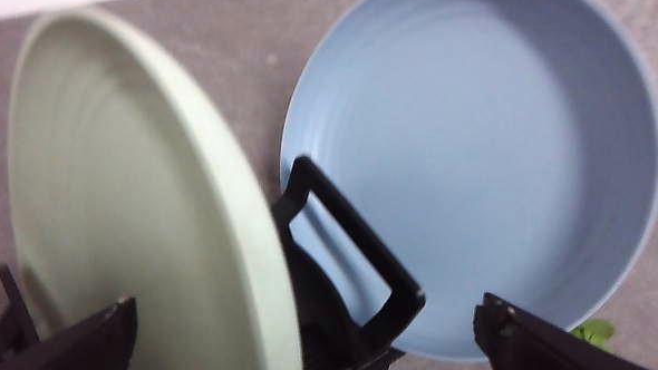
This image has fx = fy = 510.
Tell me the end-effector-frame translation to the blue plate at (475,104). right 8.8 centimeters / up 3.0 centimeters / forward 15.7 centimeters
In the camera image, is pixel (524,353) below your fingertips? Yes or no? yes
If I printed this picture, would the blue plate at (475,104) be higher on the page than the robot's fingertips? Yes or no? yes
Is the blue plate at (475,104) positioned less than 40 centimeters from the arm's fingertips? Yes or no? yes
